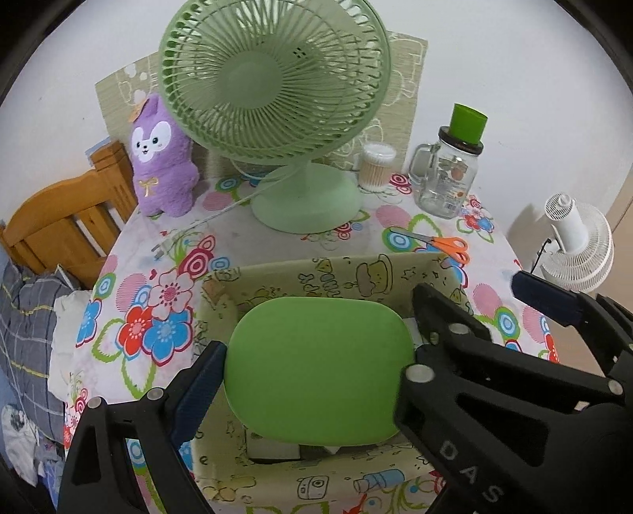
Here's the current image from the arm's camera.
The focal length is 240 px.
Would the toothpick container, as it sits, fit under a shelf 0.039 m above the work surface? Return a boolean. False
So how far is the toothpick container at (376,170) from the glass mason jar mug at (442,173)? Roughly 0.109 m.
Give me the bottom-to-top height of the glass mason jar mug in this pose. Roughly 0.132 m.
